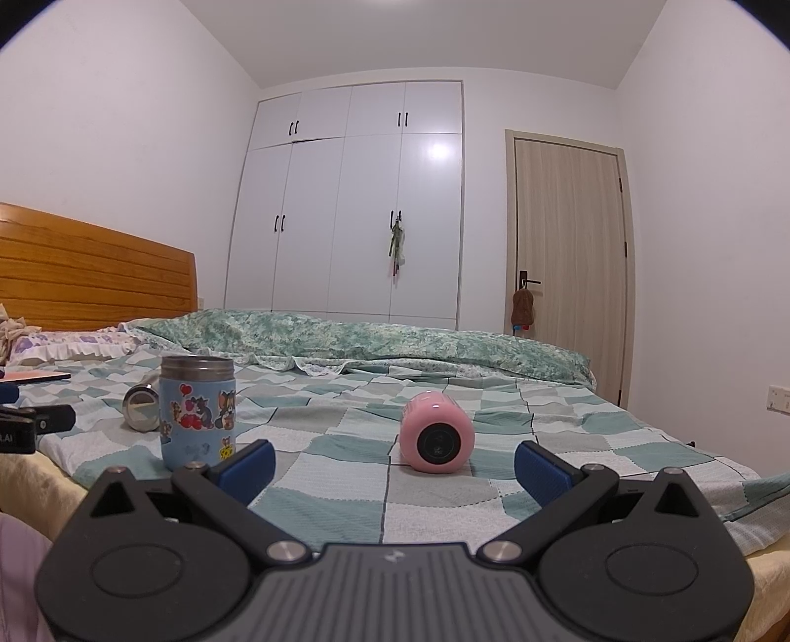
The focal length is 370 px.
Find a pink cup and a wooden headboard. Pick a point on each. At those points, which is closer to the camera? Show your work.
Pink cup: pixel (437, 433), depth ~ 37.0 cm
Wooden headboard: pixel (108, 284), depth ~ 136.3 cm
Comparison: 37.0 < 136.3
Closer to the camera: pink cup
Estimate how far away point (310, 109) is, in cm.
237.8
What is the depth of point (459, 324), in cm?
228.8
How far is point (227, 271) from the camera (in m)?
2.537
